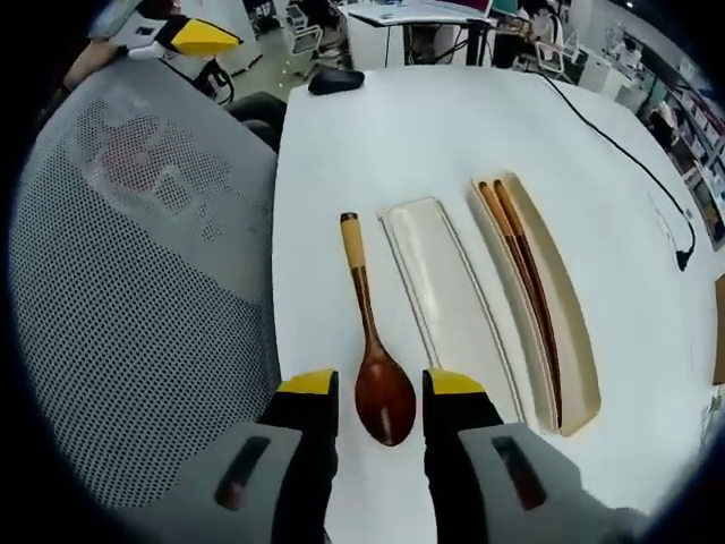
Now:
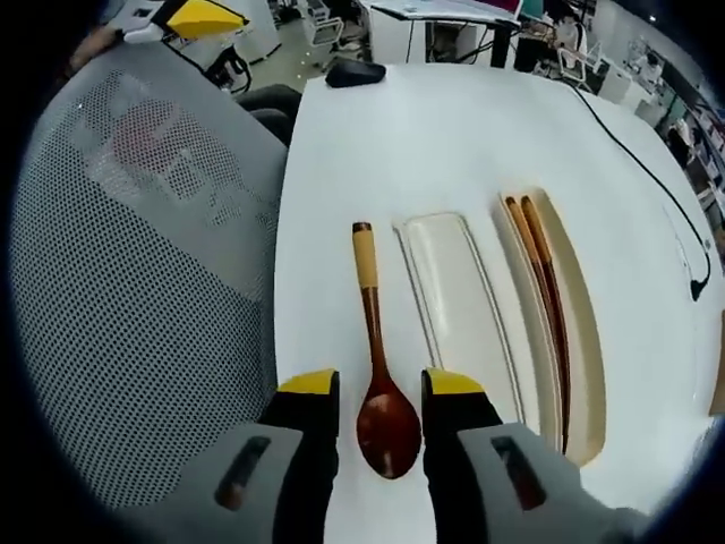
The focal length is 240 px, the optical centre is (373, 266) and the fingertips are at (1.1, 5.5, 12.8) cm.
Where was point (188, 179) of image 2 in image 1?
[180, 187]
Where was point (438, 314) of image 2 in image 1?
[425, 292]
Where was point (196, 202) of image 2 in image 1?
[189, 208]
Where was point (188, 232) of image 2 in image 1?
[184, 238]
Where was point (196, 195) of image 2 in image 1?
[188, 202]
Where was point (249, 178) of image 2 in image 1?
[241, 184]
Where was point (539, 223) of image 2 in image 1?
[511, 203]
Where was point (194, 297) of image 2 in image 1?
[193, 300]
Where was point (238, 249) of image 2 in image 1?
[234, 252]
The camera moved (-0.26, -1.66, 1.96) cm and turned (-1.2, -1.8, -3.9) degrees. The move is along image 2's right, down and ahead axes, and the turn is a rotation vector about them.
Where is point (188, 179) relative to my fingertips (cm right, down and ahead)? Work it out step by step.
Same point in image 1: (180, 187)
Lens distortion: too large to triangulate
Depth ≈ 13.7 cm
Right of the camera ≈ -14.5 cm
Down from the camera ≈ -6.8 cm
Offset = (right, down, depth) − fingertips = (-14.5, -6.8, 13.7) − (1.1, 5.5, 12.8) = (-15.6, -12.3, 0.9) cm
Between the fingers? no
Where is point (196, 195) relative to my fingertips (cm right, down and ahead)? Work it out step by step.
Same point in image 1: (188, 202)
Lens distortion: too large to triangulate
Depth ≈ 14.5 cm
Right of the camera ≈ -14.0 cm
Down from the camera ≈ -5.6 cm
Offset = (right, down, depth) − fingertips = (-14.0, -5.6, 14.5) − (1.1, 5.5, 12.8) = (-15.1, -11.1, 1.7) cm
Between the fingers? no
